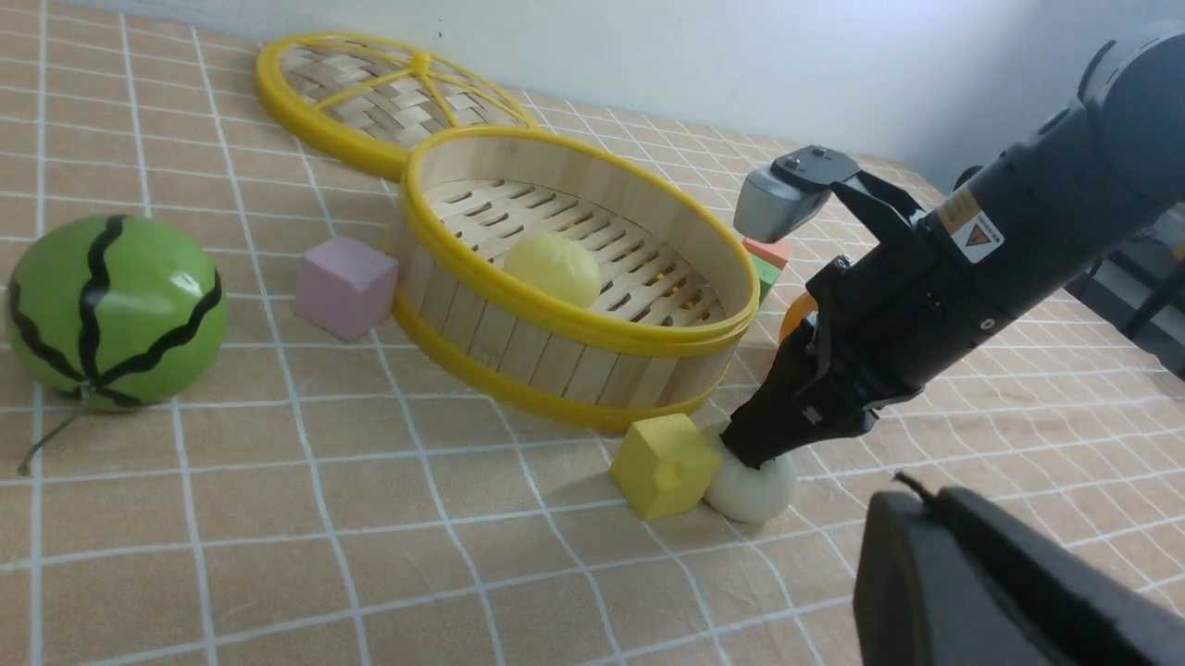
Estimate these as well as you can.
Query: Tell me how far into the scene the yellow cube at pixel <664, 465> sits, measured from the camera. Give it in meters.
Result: About 0.389 meters from the camera.
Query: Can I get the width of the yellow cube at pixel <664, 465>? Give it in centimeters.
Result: Looks like 4.8 centimeters.
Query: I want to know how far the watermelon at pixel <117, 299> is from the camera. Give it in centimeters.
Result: The depth is 29.7 centimeters.
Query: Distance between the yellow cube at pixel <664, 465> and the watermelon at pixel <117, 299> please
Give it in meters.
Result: roughly 0.233 meters
